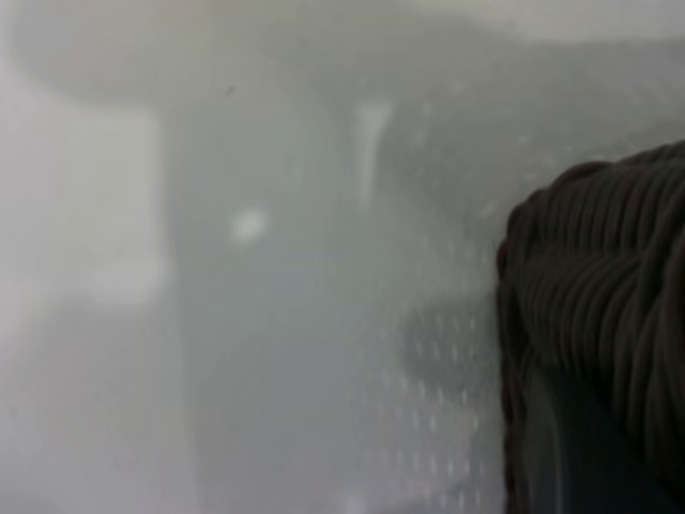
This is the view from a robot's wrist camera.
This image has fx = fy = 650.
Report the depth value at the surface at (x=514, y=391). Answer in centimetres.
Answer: 18.0
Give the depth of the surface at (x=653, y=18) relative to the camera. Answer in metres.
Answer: 0.183
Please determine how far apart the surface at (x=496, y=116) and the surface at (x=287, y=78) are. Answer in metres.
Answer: 0.056
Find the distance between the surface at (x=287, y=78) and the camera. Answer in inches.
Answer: 6.4
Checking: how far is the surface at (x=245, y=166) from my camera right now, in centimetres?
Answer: 16.3
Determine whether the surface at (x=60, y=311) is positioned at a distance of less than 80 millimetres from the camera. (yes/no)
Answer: no
